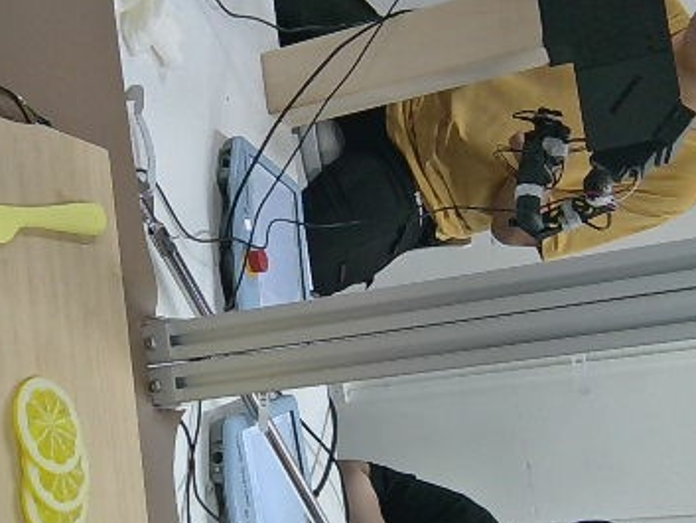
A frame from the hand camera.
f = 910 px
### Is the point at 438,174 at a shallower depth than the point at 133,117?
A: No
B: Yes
A

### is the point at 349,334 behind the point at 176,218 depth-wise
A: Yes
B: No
B

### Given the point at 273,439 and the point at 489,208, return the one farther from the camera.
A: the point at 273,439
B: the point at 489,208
B

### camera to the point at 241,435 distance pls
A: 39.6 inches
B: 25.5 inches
A

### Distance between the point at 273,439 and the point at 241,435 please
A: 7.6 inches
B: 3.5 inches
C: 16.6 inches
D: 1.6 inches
D

